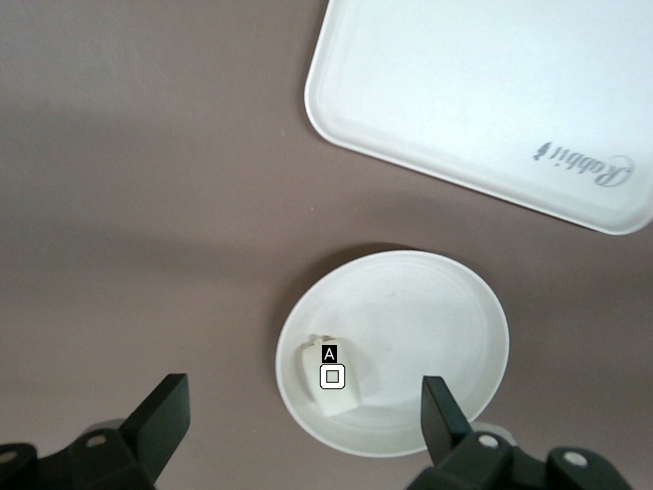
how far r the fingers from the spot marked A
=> 0.155m, roughly.
